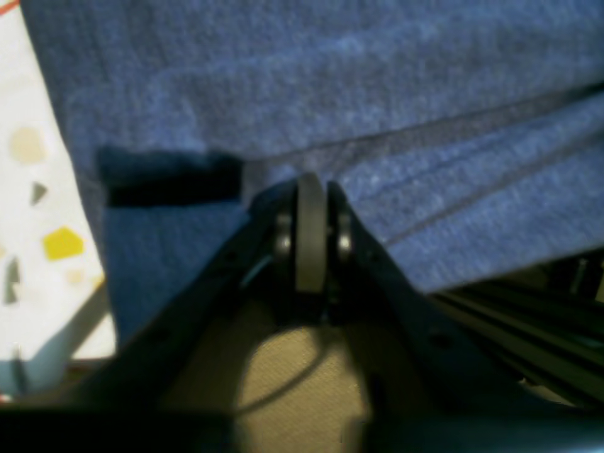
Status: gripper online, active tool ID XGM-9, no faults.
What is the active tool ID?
XGM-9

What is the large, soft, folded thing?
A piece of cloth

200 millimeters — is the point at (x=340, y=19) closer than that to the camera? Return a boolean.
true

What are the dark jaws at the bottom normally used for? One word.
Gripping

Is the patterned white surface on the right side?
No, it's on the left

